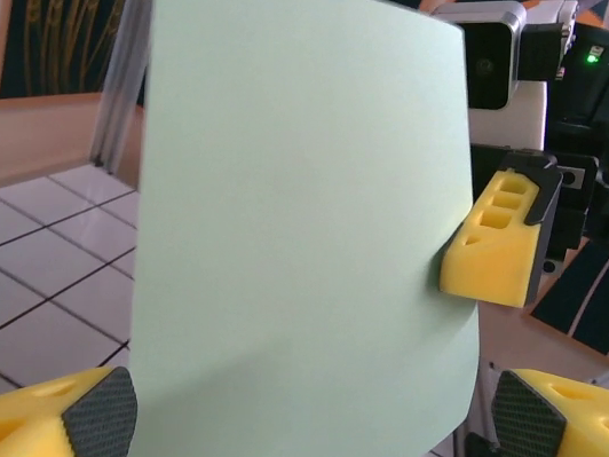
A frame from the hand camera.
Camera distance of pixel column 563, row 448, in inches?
Roughly 2.7 inches from the viewpoint.
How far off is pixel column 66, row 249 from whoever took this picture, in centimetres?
Roughly 57.9 centimetres.
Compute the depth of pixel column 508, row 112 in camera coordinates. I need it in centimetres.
21.2 centimetres from the camera.
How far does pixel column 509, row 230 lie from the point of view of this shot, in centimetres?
Roughly 16.4 centimetres from the viewpoint.
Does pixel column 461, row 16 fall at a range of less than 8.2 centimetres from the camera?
nope
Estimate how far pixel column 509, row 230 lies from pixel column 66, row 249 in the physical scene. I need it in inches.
That's roughly 22.2 inches.
